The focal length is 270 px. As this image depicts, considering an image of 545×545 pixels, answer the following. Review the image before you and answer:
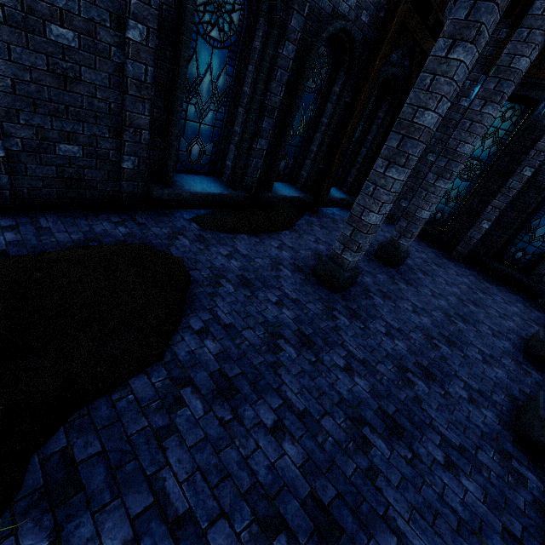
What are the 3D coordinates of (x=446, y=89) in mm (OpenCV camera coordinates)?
(2455, -2575, 3842)

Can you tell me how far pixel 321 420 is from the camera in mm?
3117

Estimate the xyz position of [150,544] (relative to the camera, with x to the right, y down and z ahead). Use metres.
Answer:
(-0.85, 1.90, 1.90)

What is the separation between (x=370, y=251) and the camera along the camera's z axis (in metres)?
8.32

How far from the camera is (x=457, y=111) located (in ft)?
32.5

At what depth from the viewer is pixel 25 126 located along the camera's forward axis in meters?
3.93

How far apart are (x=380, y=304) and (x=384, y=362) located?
175cm

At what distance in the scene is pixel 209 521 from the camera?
6.89 feet

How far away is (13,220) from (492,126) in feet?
45.2

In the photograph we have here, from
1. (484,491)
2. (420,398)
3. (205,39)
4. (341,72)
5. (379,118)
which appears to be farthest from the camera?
(379,118)

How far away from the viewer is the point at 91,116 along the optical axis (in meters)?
4.36

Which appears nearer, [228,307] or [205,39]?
[228,307]

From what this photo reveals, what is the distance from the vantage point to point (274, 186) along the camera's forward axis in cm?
834

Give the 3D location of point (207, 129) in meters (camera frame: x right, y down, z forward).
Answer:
(-1.48, -3.23, 6.18)

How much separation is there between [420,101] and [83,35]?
489 centimetres

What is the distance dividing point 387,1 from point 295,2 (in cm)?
323

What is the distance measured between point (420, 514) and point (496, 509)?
1.03 meters

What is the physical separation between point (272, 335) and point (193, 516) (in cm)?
219

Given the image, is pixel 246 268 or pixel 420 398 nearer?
pixel 420 398

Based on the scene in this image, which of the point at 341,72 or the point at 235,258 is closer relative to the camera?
the point at 235,258

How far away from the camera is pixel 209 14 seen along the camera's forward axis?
4949mm

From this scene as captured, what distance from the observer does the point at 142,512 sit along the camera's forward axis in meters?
2.02

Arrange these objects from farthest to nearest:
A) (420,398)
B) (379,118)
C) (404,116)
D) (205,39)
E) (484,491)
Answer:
(379,118), (205,39), (404,116), (420,398), (484,491)
